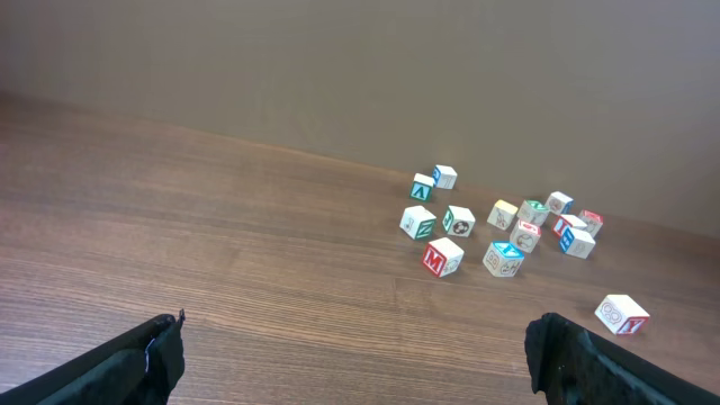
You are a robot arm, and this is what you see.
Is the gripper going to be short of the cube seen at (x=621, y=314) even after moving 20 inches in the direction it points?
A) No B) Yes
A
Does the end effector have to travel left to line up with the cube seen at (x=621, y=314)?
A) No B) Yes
A
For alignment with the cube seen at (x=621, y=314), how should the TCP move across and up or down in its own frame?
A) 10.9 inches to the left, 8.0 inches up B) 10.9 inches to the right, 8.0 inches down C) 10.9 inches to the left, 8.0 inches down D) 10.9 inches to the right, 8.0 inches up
B
